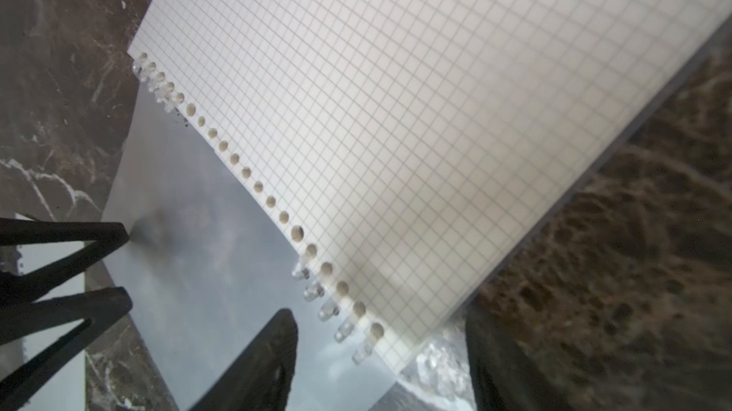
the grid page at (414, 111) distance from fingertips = 3 in.
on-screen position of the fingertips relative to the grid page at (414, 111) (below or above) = Below.
